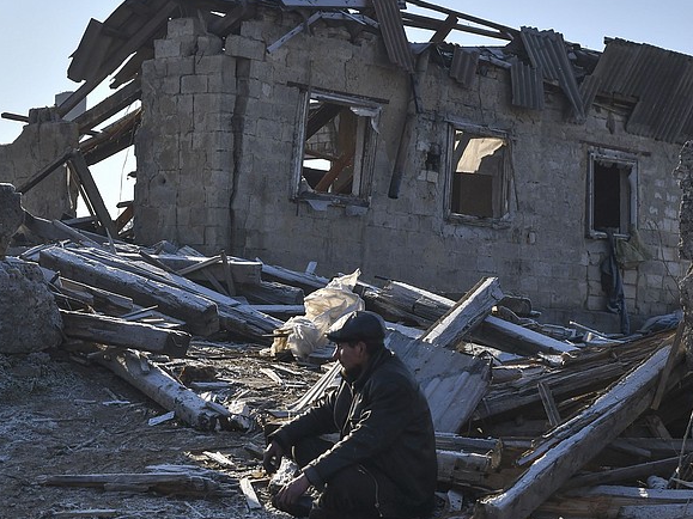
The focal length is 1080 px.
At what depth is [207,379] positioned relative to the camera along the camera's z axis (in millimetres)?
9074

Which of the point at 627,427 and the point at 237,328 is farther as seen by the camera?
the point at 237,328

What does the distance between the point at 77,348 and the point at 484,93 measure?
9.84 m

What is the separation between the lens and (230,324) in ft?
36.5

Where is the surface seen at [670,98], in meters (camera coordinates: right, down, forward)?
(5.85, -2.90, 19.39)

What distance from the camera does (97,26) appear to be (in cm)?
1632

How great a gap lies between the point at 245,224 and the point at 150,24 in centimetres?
358

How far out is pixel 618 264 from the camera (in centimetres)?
1861

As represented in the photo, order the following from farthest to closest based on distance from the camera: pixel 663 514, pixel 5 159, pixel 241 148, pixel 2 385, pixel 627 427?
pixel 5 159, pixel 241 148, pixel 2 385, pixel 627 427, pixel 663 514

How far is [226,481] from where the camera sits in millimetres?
6336

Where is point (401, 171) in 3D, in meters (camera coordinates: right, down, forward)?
(0.83, -1.32, 16.15)

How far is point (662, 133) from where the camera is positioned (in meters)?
19.5

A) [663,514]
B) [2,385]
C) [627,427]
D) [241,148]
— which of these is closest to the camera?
[663,514]

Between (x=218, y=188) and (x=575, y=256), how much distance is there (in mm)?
6744

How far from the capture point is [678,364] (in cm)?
646

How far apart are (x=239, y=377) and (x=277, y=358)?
3.29ft

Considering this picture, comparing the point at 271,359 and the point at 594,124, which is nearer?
the point at 271,359

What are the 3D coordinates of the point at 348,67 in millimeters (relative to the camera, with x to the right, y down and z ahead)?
(35, -2802, 15746)

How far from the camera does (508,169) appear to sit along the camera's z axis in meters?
17.5

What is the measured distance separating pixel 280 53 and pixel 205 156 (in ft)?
5.97

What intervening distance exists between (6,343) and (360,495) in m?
4.24

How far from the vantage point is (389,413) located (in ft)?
18.1

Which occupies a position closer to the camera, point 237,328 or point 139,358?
point 139,358
